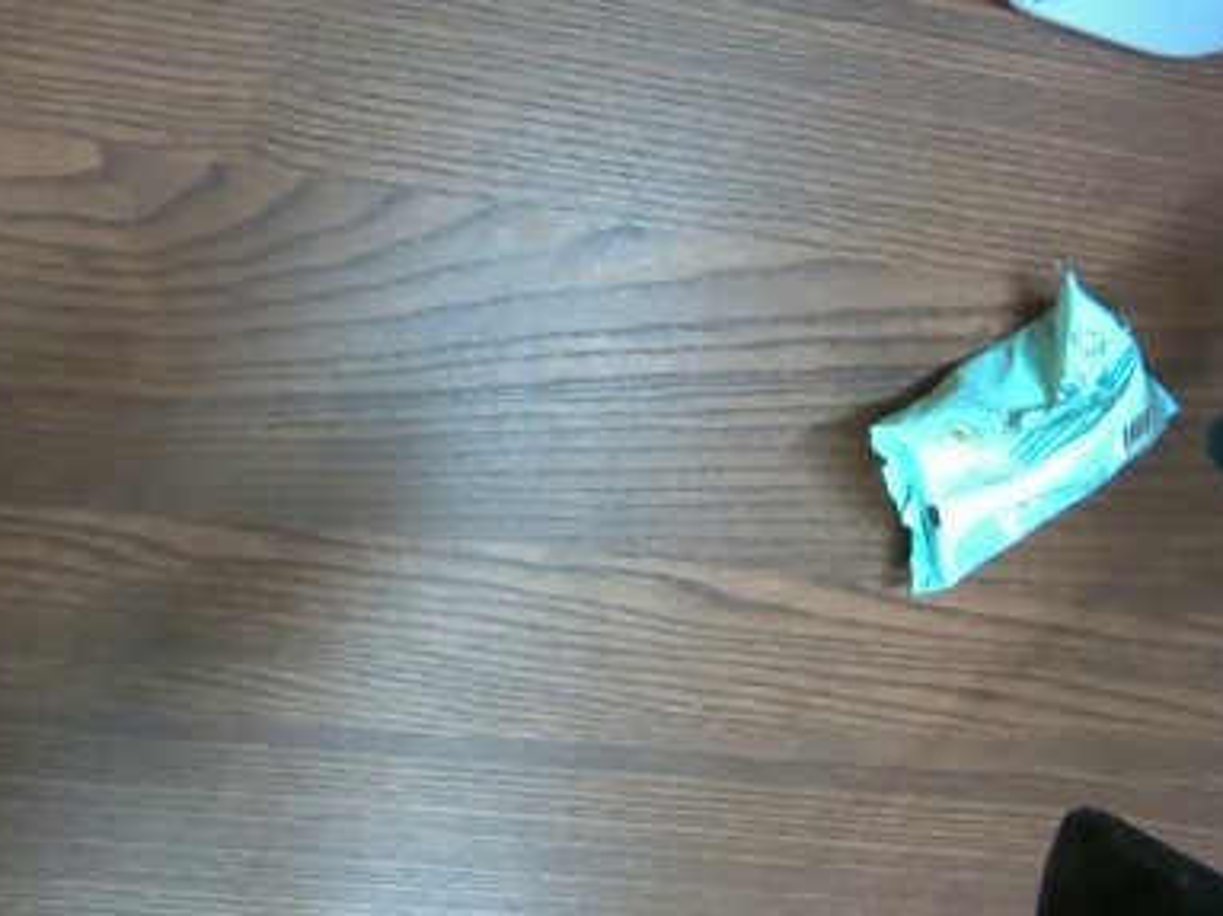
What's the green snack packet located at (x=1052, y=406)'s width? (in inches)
2.5 in

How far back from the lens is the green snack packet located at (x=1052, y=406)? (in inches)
14.8 in

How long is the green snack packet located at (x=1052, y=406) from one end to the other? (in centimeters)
10.7 cm

